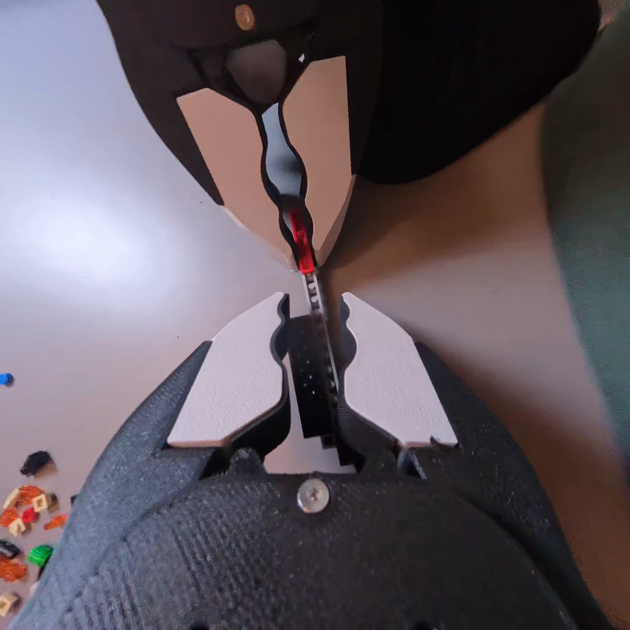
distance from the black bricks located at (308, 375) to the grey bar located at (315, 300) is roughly 43 millimeters
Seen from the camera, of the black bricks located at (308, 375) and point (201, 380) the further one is the black bricks located at (308, 375).
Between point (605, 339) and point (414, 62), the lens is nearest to point (605, 339).
